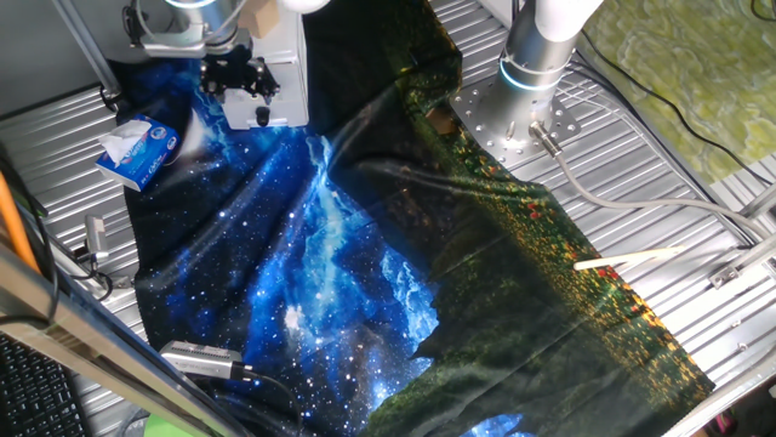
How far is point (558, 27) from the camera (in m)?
0.94
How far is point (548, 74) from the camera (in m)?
1.04
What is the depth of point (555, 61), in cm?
101.7
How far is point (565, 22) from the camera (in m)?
0.93
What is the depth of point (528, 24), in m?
0.97
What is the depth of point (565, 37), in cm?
96.6
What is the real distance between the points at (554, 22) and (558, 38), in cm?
4.4
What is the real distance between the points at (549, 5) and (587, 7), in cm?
6.9
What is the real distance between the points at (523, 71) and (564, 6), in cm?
16.7
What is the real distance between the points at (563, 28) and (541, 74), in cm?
11.3
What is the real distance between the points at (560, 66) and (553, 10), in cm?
15.7
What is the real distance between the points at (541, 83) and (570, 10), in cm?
17.7
